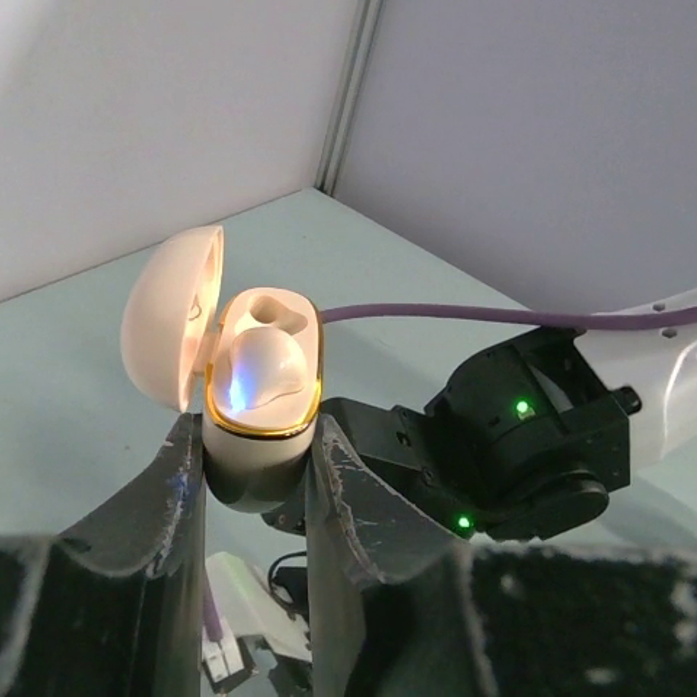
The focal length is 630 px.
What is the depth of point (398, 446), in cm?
29.4
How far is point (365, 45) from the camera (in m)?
0.93
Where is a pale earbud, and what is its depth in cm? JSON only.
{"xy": [269, 371], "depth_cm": 11.7}
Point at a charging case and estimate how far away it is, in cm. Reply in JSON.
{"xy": [179, 349], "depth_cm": 11.2}
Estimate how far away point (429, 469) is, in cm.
29.5
